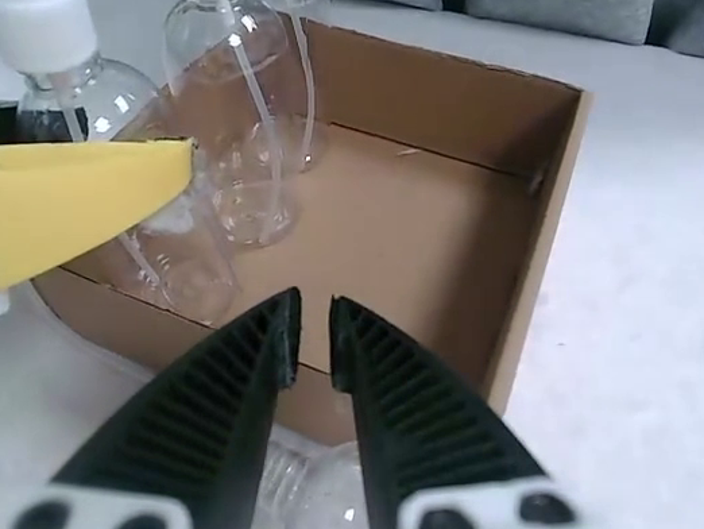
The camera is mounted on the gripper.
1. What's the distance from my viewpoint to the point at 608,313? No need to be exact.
roughly 24 cm
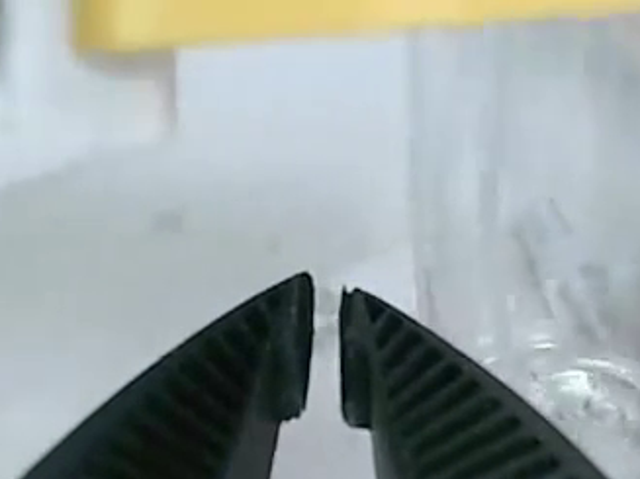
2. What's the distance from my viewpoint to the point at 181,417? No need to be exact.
roughly 11 cm
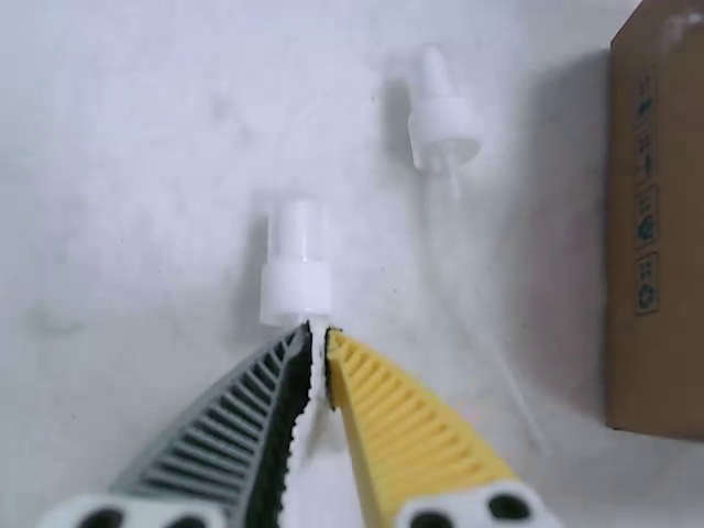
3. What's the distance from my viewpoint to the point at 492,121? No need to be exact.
roughly 19 cm
